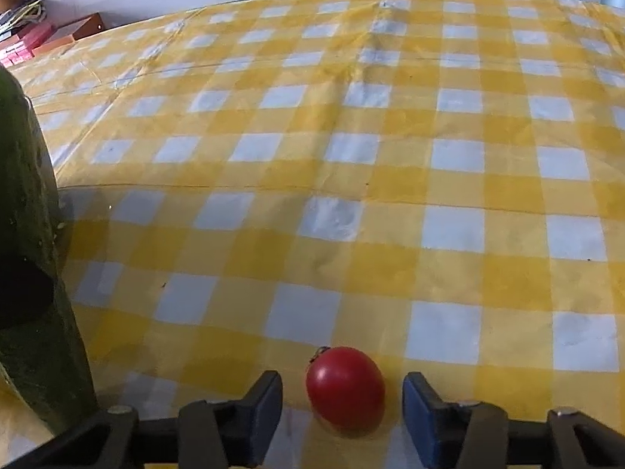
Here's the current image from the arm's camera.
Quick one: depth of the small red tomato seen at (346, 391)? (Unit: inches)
Roughly 6.1 inches.

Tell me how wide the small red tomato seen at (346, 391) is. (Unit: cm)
Looks like 2.9 centimetres.

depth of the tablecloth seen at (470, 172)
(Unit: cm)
Maybe 23.3 centimetres.

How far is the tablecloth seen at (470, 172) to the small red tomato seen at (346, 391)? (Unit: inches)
About 5.6 inches, straight-line.

